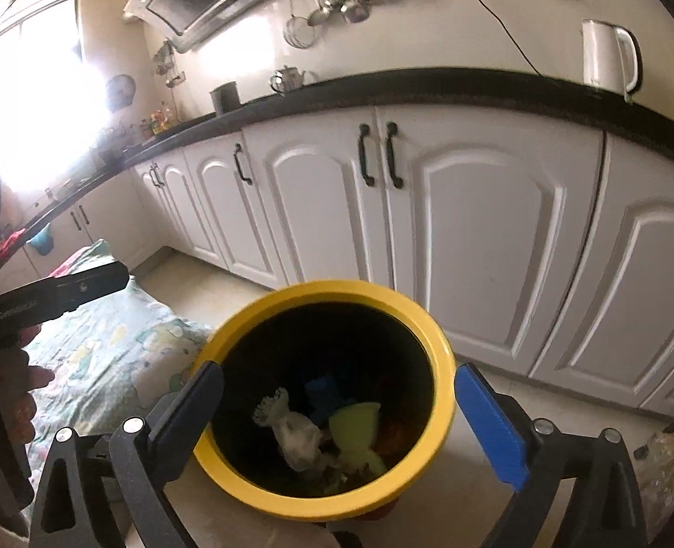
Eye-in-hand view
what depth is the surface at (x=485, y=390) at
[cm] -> 8.5 centimetres
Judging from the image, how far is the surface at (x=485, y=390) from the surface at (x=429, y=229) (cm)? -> 49.2 centimetres
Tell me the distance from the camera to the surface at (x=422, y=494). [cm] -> 47.5 centimetres
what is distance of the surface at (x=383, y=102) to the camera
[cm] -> 42.9 centimetres
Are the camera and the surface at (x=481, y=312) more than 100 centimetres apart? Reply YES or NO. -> NO
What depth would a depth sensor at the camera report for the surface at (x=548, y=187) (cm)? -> 34.9 centimetres
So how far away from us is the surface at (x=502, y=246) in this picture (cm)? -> 46.2 centimetres
